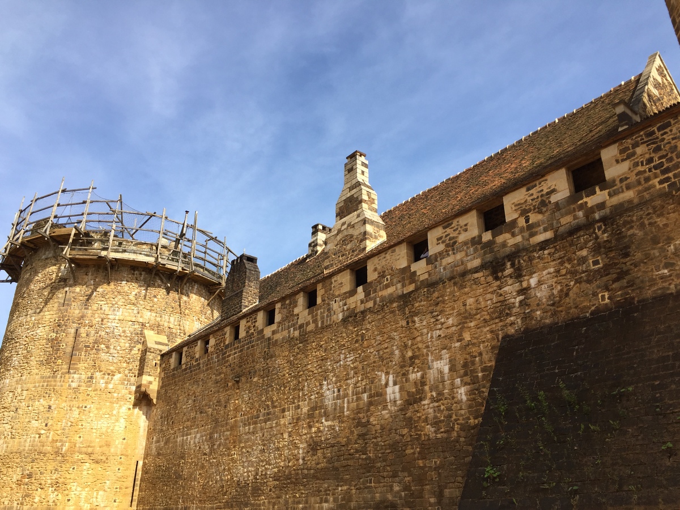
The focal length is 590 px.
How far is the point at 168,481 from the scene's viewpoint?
14898mm

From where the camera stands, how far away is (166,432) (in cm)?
1570

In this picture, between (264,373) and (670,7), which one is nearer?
(670,7)

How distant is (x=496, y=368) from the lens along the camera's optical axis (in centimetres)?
791

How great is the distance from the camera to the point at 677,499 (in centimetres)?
533

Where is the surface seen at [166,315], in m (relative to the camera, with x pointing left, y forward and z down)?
(5.52, 18.69, 1.92)

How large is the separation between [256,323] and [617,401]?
8.89 m

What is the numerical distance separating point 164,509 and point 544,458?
11.3 meters

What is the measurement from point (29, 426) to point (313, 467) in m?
10.1

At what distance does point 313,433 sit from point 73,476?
28.6 feet

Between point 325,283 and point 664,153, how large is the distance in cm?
664

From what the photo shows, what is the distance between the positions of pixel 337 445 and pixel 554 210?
5300 millimetres

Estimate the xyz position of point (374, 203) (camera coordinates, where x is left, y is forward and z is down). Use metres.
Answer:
(-0.84, 14.08, -1.25)

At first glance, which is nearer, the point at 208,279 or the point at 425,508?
the point at 425,508

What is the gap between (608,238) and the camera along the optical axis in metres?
7.36

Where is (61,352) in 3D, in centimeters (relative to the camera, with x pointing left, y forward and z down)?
(809, 1702, 284)

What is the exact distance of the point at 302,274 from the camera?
15477 millimetres

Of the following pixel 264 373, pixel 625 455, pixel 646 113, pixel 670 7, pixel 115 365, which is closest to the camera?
pixel 625 455

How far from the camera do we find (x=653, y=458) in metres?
5.70

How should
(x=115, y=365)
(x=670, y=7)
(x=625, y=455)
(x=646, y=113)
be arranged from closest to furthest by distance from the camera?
(x=625, y=455)
(x=670, y=7)
(x=646, y=113)
(x=115, y=365)

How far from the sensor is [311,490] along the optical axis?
10.3 metres

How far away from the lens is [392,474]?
888 centimetres
